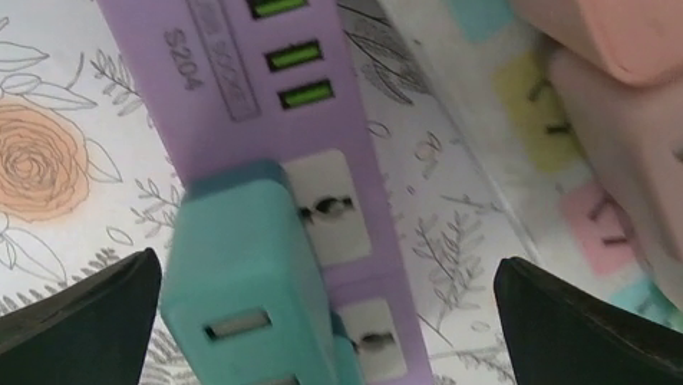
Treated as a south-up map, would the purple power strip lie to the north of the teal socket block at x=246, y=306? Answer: No.
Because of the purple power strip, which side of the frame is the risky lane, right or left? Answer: Left.
